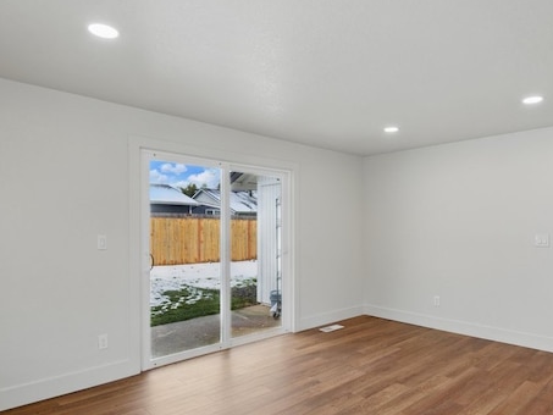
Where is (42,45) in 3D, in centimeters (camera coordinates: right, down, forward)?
(-147, -102, 255)

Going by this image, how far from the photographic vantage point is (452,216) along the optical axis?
4.97m

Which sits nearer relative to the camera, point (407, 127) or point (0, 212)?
point (0, 212)

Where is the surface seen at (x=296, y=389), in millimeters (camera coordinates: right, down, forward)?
(175, 1583, 3194)

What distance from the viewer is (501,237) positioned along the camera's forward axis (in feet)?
14.7

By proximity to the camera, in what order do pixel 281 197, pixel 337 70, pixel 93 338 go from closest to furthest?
pixel 337 70 < pixel 93 338 < pixel 281 197

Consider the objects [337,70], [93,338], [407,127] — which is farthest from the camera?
[407,127]

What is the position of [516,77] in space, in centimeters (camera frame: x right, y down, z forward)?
(182, -98, 278)

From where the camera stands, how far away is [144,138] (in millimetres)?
3845

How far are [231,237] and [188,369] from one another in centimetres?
151

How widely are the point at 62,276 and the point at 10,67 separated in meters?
1.64

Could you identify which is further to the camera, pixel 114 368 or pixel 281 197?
pixel 281 197

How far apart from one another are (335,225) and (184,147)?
257cm

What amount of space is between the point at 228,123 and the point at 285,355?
8.66 feet

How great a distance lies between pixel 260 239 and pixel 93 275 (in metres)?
2.01

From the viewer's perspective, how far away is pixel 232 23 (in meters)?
2.19

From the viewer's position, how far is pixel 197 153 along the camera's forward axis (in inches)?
166

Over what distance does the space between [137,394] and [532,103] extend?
4321 mm

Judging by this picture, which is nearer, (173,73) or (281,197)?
(173,73)

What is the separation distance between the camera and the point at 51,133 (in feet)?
11.0

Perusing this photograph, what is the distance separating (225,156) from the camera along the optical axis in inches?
175

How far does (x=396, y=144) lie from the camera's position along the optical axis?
5196 millimetres

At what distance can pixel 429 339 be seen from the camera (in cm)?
452
